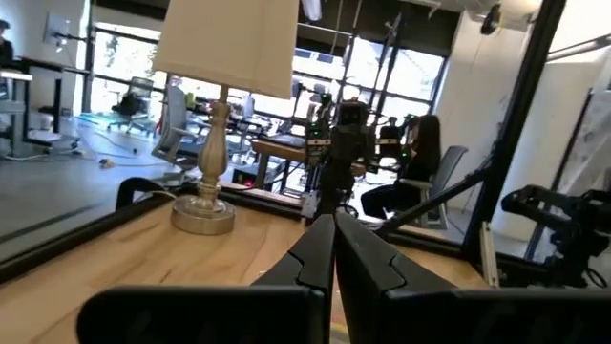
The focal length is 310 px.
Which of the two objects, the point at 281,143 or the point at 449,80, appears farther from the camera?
the point at 449,80

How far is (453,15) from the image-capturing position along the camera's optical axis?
4258mm

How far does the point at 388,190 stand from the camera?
2385 millimetres

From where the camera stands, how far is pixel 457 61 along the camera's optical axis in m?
4.063

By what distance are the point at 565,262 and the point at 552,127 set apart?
318.8 centimetres

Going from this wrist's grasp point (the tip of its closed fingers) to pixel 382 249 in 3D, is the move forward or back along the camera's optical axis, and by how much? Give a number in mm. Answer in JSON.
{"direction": "back", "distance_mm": 34}

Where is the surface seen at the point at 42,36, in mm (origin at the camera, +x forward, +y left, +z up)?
(3519, 3047, 1588)

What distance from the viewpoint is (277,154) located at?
6.936ft

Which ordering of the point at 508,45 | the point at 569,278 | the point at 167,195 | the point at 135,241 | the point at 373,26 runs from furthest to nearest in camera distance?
1. the point at 373,26
2. the point at 508,45
3. the point at 569,278
4. the point at 167,195
5. the point at 135,241

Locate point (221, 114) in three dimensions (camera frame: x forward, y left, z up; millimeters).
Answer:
(585, 164, 115)

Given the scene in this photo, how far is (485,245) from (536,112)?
363.2cm

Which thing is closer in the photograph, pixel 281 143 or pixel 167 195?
pixel 167 195

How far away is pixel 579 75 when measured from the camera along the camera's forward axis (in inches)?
120.61

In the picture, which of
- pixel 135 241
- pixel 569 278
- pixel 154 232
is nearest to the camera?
pixel 135 241

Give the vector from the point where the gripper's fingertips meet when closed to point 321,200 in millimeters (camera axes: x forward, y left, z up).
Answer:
(649, -23, -42)

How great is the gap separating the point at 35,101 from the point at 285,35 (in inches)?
170.01

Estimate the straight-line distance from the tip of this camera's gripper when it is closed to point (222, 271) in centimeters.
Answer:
41.6

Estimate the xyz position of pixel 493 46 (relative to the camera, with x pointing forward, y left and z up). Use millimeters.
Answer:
(3948, -2393, 1658)

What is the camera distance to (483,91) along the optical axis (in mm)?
4002

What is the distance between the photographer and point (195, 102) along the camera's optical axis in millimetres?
3728

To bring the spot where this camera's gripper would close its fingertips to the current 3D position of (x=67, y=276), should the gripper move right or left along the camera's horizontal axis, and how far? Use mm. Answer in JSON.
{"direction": "left", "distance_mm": 315}

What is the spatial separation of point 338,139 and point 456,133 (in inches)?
158.97

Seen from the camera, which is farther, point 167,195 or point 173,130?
point 173,130

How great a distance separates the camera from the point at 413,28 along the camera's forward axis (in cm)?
438.8

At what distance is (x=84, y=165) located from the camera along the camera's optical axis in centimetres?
334.6

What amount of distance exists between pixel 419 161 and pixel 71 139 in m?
3.963

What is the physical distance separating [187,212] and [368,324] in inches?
22.80
